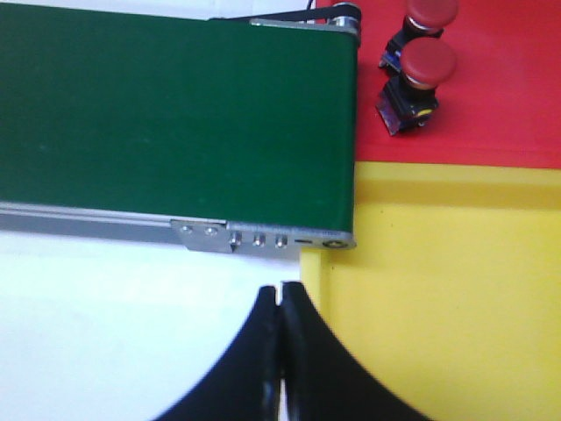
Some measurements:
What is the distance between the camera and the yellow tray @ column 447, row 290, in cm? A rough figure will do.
32 cm

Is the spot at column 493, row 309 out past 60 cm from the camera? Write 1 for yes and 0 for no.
0

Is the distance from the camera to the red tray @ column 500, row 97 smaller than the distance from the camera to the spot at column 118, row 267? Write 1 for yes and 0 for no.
0

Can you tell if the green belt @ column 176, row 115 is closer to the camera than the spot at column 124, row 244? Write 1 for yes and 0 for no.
1

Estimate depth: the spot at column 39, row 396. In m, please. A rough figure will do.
0.29 m

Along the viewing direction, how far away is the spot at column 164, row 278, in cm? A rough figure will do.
32 cm

